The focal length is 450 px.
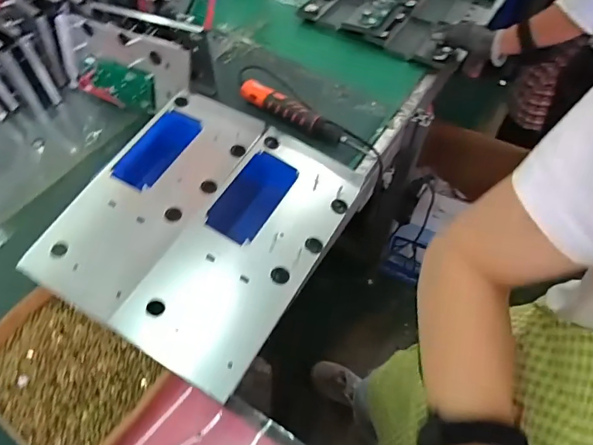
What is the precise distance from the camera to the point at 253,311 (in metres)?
0.58

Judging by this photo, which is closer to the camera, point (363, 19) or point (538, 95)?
point (363, 19)

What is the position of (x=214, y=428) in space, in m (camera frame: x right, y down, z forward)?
(-0.104, 0.261, 0.564)

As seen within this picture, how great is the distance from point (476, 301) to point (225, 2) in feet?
3.38

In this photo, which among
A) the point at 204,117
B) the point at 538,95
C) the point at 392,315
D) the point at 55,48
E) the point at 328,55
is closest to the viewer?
the point at 204,117

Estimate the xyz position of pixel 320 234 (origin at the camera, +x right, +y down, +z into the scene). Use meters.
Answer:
(0.034, 0.017, 0.649)

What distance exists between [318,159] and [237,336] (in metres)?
0.30

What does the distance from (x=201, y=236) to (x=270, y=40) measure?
2.055ft

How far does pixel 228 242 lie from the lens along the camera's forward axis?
24.60 inches

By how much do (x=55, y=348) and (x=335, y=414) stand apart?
96.4cm

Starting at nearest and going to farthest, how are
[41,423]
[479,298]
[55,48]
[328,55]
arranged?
[479,298] → [41,423] → [55,48] → [328,55]

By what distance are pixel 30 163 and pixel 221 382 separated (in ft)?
2.21

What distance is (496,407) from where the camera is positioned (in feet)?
0.90

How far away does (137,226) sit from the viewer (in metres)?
0.64

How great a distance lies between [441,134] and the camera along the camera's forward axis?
4.229ft

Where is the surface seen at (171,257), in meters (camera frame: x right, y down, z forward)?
(-0.171, 0.047, 0.604)

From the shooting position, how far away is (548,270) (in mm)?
300

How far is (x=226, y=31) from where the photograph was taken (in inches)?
41.78

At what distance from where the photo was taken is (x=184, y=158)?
0.70 meters

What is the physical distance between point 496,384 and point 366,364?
1194 mm

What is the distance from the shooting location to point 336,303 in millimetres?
1493

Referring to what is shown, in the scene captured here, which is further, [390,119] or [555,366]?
[390,119]

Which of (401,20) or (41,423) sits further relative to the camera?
(401,20)
